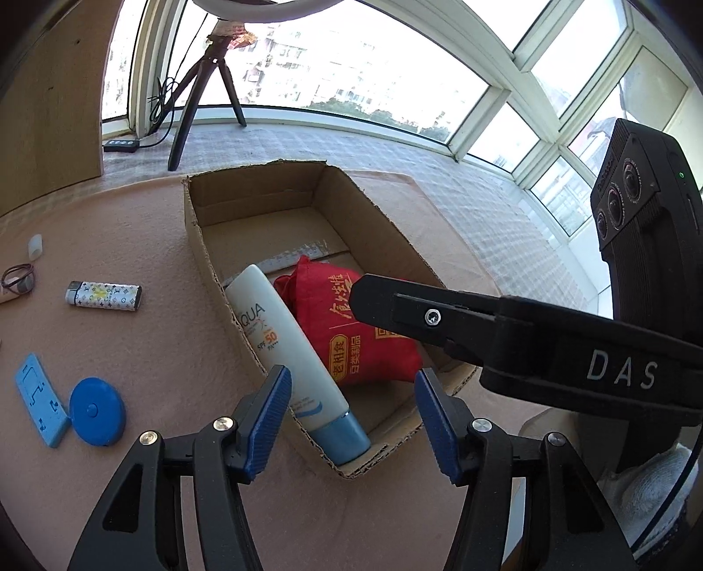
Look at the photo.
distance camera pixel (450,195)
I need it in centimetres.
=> 57.2 cm.
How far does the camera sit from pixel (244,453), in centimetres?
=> 6.6 cm.
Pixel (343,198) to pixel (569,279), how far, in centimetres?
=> 90.6 cm.
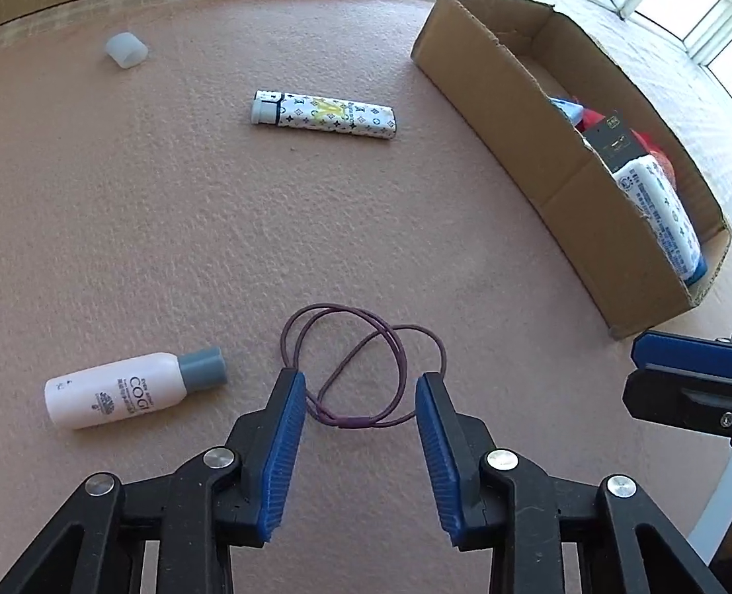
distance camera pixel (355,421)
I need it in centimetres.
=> 16.3 cm.
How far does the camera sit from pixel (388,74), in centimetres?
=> 25.4 cm.
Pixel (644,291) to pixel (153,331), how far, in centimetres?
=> 25.1 cm.
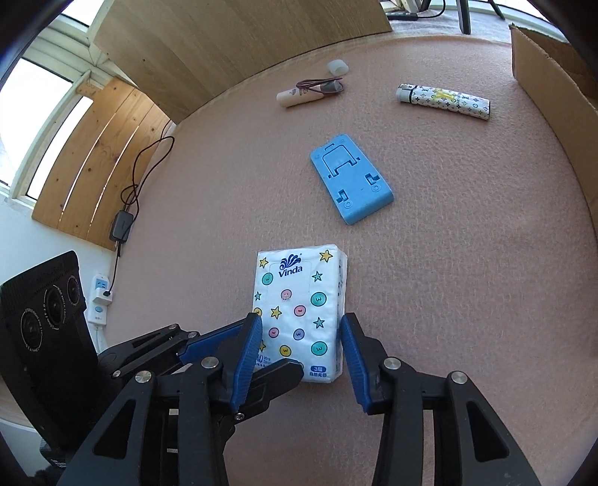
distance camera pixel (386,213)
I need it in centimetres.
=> 13.8 cm.
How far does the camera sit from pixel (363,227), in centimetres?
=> 14.4 cm.
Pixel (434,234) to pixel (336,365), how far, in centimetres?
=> 9.3 cm.
